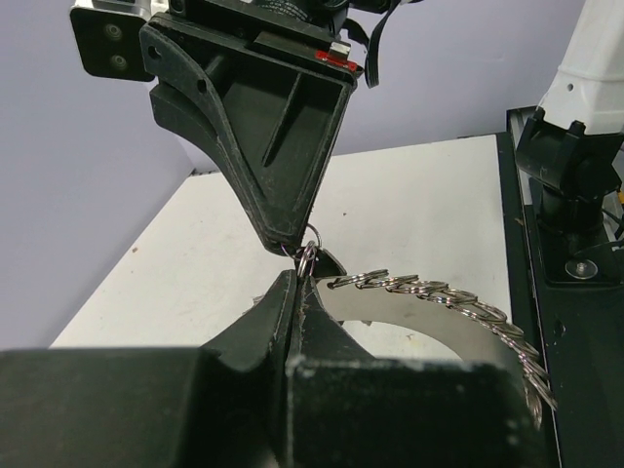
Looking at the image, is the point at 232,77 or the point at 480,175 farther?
the point at 480,175

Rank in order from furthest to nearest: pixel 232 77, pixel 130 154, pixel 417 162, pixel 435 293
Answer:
pixel 130 154
pixel 417 162
pixel 232 77
pixel 435 293

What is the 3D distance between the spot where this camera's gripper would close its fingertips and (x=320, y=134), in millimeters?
66

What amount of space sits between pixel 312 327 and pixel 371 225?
513 mm

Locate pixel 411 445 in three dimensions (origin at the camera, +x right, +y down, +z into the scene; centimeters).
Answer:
(0.8, 1.6, 2.9)

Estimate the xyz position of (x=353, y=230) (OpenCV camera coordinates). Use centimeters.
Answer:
(6.7, -1.2, 59.7)

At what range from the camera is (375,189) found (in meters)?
0.658

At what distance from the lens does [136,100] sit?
33.07 inches

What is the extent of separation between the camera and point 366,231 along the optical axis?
586mm

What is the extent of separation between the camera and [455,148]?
674 millimetres

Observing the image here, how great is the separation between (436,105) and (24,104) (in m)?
0.718

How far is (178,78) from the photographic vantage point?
0.175m

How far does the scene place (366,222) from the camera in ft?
1.975

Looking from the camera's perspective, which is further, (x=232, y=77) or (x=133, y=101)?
(x=133, y=101)

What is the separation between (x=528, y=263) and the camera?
0.455 m

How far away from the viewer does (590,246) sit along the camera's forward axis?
1.420 feet

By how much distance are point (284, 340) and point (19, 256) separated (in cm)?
70.6

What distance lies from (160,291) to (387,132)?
1.743 feet

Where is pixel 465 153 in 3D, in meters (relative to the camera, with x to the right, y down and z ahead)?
(0.267, -0.145, 0.655)

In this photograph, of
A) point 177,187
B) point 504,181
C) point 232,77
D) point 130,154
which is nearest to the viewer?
point 232,77

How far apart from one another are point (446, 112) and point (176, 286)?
582mm

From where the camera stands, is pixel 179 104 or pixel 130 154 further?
pixel 130 154

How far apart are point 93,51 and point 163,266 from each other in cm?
52.2

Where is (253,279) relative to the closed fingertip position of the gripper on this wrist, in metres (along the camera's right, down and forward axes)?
(-0.082, 0.046, 0.439)

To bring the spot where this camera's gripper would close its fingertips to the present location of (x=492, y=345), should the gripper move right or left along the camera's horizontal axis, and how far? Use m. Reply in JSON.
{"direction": "right", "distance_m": 0.082}

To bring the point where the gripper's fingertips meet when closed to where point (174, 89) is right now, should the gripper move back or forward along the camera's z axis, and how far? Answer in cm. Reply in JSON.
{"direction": "forward", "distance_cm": 4.4}

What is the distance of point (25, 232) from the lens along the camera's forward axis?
2.046 feet
